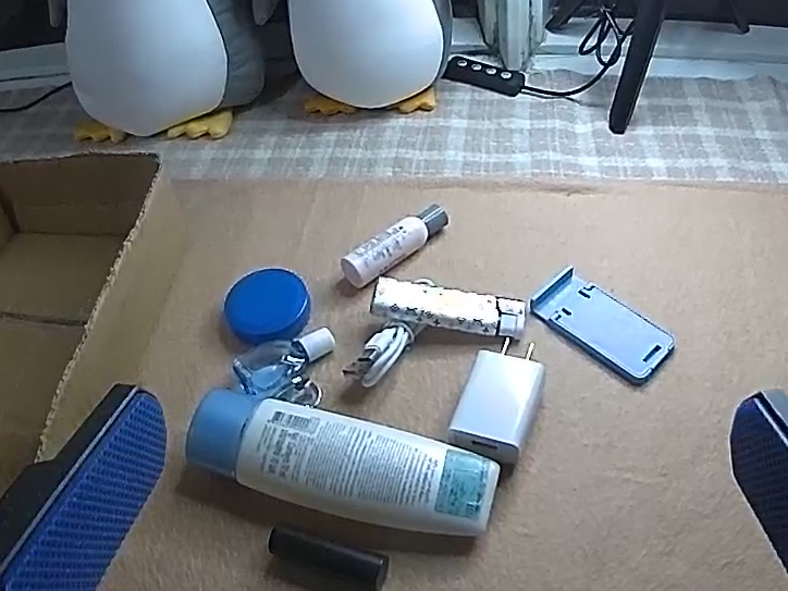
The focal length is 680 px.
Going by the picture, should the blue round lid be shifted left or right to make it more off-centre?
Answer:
left
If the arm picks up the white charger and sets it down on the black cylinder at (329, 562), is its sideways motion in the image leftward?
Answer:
yes
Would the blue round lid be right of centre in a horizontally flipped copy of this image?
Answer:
yes
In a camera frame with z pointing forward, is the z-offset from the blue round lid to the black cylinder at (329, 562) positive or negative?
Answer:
negative
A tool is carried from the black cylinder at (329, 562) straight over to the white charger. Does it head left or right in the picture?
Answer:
right
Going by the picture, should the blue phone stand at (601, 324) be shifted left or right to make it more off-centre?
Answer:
right
